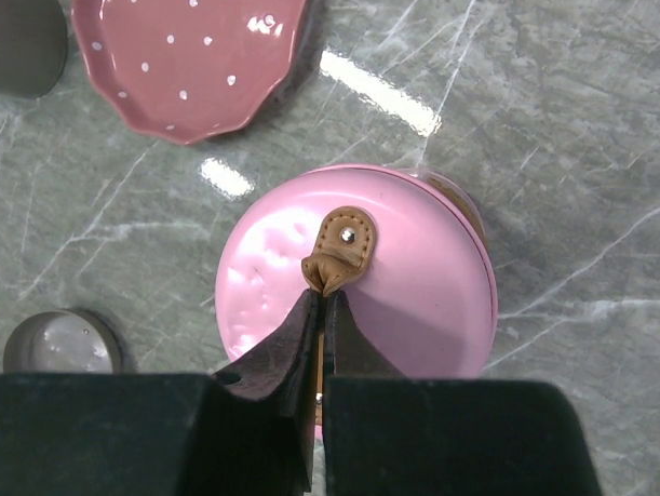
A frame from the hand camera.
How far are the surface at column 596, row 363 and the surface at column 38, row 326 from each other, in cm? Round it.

The distance is about 49 centimeters.

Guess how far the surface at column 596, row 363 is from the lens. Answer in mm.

Its depth is about 275 millimeters.

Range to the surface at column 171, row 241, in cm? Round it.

The surface at column 171, row 241 sits about 37 centimeters away.

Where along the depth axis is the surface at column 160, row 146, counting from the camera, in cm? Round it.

About 36 centimeters from the camera.

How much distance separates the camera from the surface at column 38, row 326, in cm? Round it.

Close to 42 centimeters.

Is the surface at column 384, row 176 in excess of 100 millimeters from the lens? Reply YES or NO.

YES

